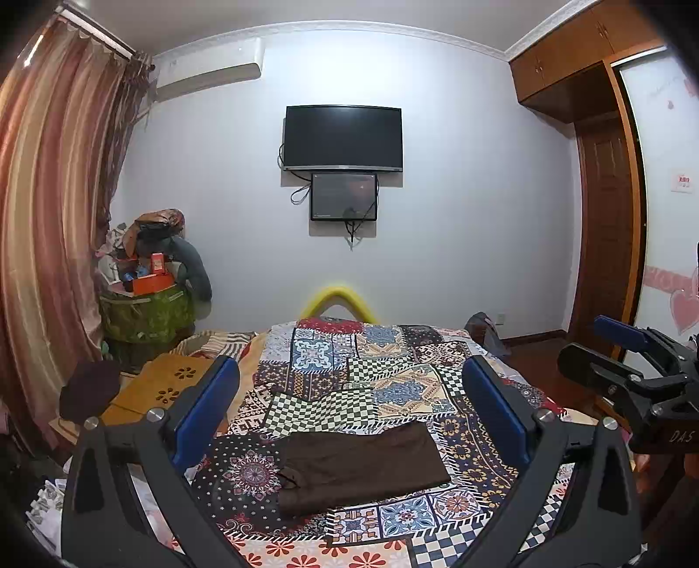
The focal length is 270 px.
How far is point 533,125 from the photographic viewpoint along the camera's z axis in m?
1.590

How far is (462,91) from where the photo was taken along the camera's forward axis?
1.509 meters

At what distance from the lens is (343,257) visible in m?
1.702

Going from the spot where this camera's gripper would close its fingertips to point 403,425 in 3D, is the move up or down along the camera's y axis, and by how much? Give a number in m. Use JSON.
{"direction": "down", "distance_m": 0.224}

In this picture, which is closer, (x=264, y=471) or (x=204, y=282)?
(x=264, y=471)

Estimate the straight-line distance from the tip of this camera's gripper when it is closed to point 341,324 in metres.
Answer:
0.911

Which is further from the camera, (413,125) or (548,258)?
(548,258)

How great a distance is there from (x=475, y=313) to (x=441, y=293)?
0.343 meters

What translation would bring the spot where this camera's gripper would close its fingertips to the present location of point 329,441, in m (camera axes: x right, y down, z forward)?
(-0.037, 0.252, 0.288)

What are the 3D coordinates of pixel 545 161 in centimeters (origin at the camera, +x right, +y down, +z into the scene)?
(165.1, -102.6, 166.5)

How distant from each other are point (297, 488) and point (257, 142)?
1.787 meters

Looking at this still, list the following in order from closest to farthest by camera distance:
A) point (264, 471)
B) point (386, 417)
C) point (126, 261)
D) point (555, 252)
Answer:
point (264, 471) → point (386, 417) → point (126, 261) → point (555, 252)

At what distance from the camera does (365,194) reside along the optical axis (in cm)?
155.7

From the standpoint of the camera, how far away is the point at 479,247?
5.790 feet

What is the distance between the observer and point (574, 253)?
1.853 metres

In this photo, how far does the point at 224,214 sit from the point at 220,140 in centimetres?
53.3

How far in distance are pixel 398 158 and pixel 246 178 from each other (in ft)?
3.185

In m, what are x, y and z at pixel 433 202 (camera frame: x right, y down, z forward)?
(0.549, -0.527, 1.674)

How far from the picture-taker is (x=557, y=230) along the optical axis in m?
1.798

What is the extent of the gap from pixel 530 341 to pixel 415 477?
225.5 centimetres

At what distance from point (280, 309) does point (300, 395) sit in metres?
1.112

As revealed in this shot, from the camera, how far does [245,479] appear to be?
33.5 centimetres

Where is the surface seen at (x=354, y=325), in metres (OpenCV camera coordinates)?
(0.015, 0.169, 1.030)

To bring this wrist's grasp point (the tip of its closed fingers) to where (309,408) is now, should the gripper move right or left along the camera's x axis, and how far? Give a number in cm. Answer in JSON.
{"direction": "left", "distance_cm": 10.6}

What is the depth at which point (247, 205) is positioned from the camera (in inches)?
62.42

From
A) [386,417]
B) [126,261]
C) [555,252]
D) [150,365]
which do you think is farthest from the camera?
[555,252]

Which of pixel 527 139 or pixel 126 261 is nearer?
pixel 126 261
